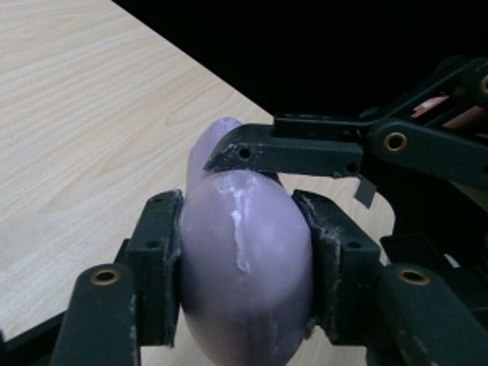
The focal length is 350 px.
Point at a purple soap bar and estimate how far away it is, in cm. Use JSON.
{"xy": [245, 269], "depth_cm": 7.2}
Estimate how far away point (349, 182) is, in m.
0.414
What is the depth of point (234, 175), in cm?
8.1
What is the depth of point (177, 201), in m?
0.105
